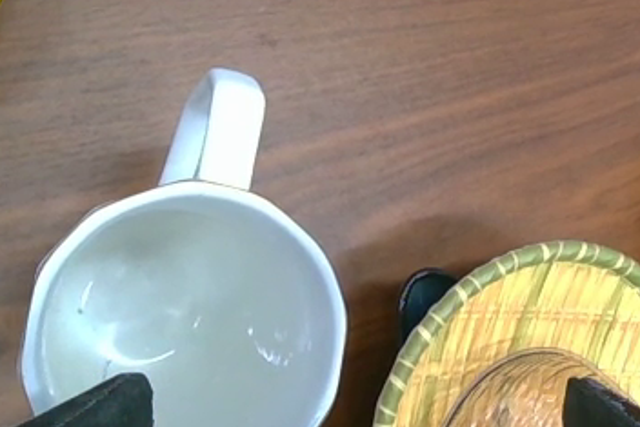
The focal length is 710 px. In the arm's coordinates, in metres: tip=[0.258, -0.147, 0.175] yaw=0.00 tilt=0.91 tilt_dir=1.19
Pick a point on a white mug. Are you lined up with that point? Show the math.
White mug: pixel (188, 284)
Spot straight below the gripper: (254, 347)
Offset right in the image ≈ -0.009 m
Offset up in the image ≈ 0.018 m
Image right, in the arm's axes = (cos(yaw), sin(yaw)) = (cos(0.00), sin(0.00)) = (1.000, 0.000)
Image up, in the arm's axes = (-sin(yaw), cos(yaw)) = (0.000, 1.000)
Move = offset right × image right + offset up × image up = -0.009 × (1.000, 0.000) + 0.018 × (0.000, 1.000) = (-0.009, 0.018) m
Goal = tip + move = (0.258, -0.147) + (-0.009, 0.018) = (0.249, -0.129) m
Length of the move = √((-0.009)² + 0.018²) = 0.02012 m
Lined up (within 0.02 m)? 0.02012 ≥ 0.02, so no
